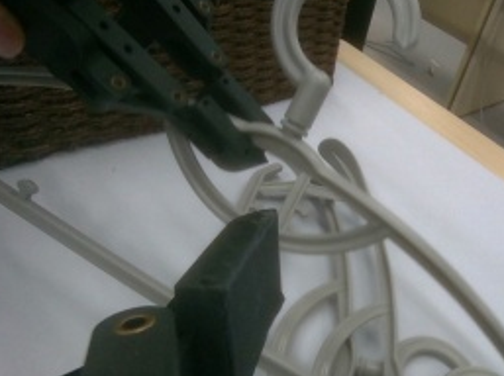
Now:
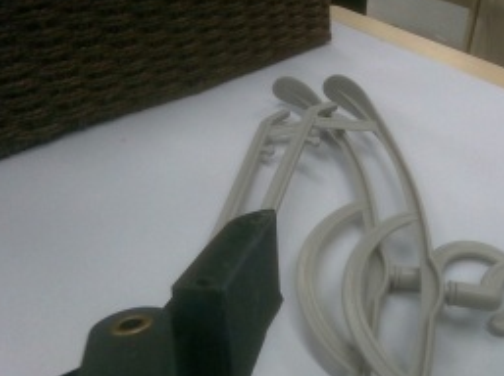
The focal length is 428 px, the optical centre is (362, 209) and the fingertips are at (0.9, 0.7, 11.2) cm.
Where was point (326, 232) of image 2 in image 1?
[303, 311]
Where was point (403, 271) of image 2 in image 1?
[367, 364]
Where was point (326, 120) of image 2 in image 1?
[317, 187]
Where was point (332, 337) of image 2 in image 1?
out of view
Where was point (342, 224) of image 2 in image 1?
[318, 303]
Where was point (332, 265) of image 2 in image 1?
[306, 342]
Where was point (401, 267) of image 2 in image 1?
[366, 359]
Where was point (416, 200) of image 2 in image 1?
[390, 290]
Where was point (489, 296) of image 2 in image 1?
out of view
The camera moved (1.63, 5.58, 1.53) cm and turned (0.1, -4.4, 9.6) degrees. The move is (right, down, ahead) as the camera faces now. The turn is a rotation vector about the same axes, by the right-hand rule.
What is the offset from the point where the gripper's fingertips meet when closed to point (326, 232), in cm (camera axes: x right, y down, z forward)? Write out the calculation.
Match in image 1: (303, 311)
Lens distortion: small
Without the rotation = (303, 311) rotated by (-0.1, 4.4, -9.6) degrees = (354, 317)
Parallax in y = 317 - 232 = 85 px
Pixels from centre = 317 - 209 = 108 px
Depth = (focal length · move down - pixels from centre · move ahead) / parallax = (428 · 5.58 - 108 · 1.53) / 85 = (2388.24 - 165.24) / 85 = 2223 / 85 = 26.2 cm
Right of the camera = (x - centre x) · depth / focal length = (326 - 362) · 26.2 / 428 = -2.2 cm
Down from the camera = (y - centre y) · depth / focal length = (232 - 209) · 26.2 / 428 = 1.4 cm
From the fingertips = (right, down, depth) - fingertips = (-2.2, 1.4, 26.2) - (0.9, 0.7, 11.2) = (-3.1, 0.7, 15.0) cm
Between the fingers? no
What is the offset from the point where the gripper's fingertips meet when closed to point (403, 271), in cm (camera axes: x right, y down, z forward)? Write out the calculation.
Match in image 1: (367, 364)
Lens distortion: small
Without the rotation = (367, 364) rotated by (-0.1, 4.4, -9.6) degrees = (426, 360)
Parallax in y = 360 - 271 = 89 px
Pixels from centre = 360 - 209 = 151 px
Depth = (focal length · move down - pixels from centre · move ahead) / parallax = (428 · 5.58 - 151 · 1.53) / 89 = (2388.24 - 231.03) / 89 = 2157.21 / 89 = 24.2 cm
Right of the camera = (x - centre x) · depth / focal length = (403 - 362) · 24.2 / 428 = 2.3 cm
Down from the camera = (y - centre y) · depth / focal length = (271 - 209) · 24.2 / 428 = 3.5 cm
From the fingertips = (right, down, depth) - fingertips = (2.3, 3.5, 24.2) - (0.9, 0.7, 11.2) = (1.4, 2.8, 13.0) cm
Between the fingers? no
